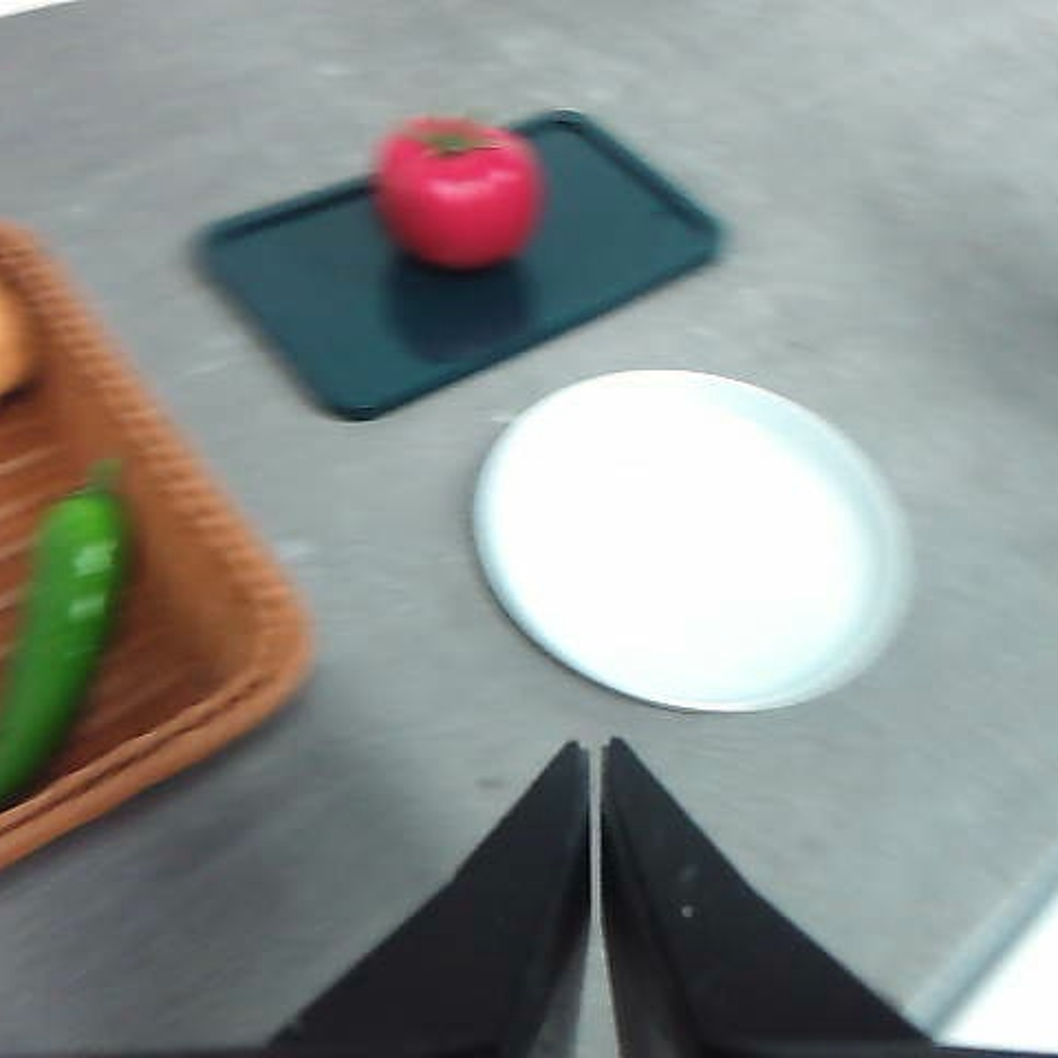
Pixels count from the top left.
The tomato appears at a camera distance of 51 cm.
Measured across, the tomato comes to 9 cm.
